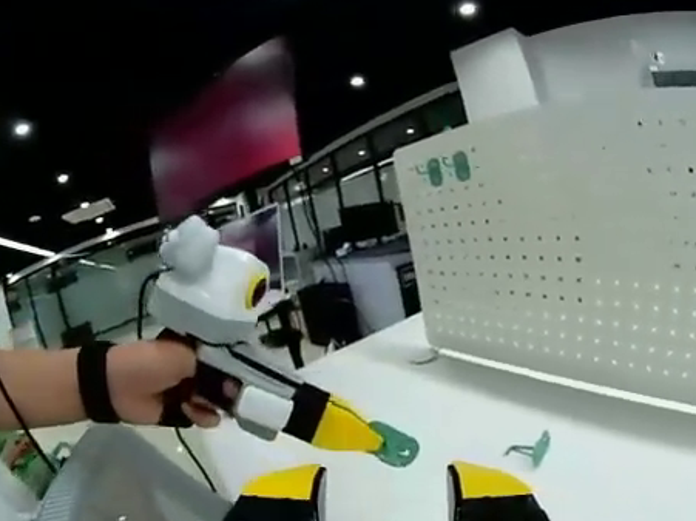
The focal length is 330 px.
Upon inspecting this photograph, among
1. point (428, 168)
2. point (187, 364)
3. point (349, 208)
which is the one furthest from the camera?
point (349, 208)

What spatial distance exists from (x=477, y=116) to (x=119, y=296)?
5643mm

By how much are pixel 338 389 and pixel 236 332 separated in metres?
0.346

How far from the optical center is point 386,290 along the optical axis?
2485mm

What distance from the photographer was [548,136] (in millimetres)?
315

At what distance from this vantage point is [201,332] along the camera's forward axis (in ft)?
0.598

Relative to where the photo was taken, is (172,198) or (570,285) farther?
(172,198)

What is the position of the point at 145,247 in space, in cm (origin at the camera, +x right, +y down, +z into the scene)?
(-349.2, -36.6, 486.7)

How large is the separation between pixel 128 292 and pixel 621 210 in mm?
5967

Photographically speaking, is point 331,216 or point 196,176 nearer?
point 196,176

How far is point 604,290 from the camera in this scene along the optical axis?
0.293 metres

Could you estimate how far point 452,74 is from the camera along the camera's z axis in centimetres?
333.9

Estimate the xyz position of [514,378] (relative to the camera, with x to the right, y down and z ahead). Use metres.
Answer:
(0.242, 0.167, 0.408)

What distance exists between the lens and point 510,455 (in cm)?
26.3

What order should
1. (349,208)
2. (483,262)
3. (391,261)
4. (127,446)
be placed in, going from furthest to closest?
(349,208) → (391,261) → (483,262) → (127,446)

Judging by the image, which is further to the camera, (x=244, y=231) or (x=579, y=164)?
(x=244, y=231)

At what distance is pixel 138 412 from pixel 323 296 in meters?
2.589

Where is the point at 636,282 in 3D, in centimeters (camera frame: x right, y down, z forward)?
(31.5, 0.9, 25.6)

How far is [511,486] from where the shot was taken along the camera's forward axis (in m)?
0.067

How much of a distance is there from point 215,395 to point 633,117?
1.475 feet

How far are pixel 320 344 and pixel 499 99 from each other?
2695mm

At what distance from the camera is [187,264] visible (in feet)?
0.626

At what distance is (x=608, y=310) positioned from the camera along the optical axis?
290 mm
